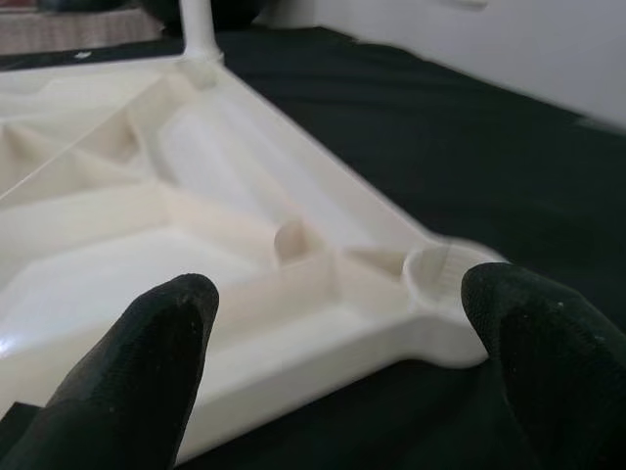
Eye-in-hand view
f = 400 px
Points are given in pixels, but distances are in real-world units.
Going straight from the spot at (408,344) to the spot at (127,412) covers 0.15 m.
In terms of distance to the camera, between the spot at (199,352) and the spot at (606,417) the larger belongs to the spot at (199,352).
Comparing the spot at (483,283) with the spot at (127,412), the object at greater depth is the spot at (483,283).
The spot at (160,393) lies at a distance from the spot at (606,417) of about 0.07 m.
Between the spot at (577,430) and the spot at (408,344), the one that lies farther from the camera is the spot at (408,344).
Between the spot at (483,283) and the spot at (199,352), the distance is 0.07 m.
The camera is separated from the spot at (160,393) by 0.07 m.
